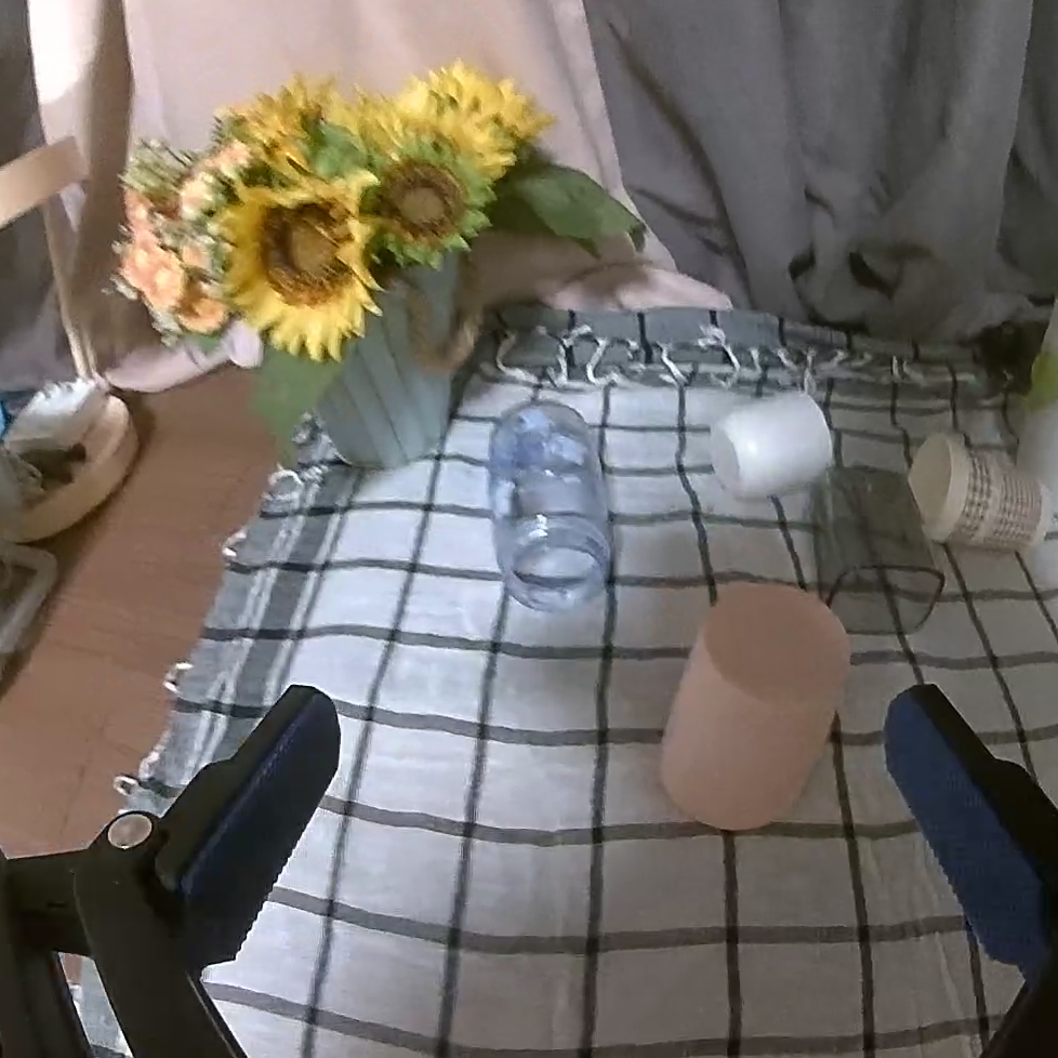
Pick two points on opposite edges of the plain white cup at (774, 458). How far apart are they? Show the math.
Real span ≈ 6.1 cm
Opposite edges: (760, 402), (783, 492)
Span in pixels = √((783 − 760)² + (492 − 402)²) = 93 px
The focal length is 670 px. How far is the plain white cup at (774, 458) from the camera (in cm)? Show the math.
Depth = focal length × real span ÷ span in pixels = 670 × 6.1 ÷ 93 = 43.9 cm
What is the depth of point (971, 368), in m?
0.548
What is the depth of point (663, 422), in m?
0.518
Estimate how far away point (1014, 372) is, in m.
0.522
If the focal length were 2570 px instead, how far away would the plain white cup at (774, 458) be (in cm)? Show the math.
Depth = focal length × real span ÷ span in pixels = 2570 × 6.1 ÷ 93 = 168.6 cm
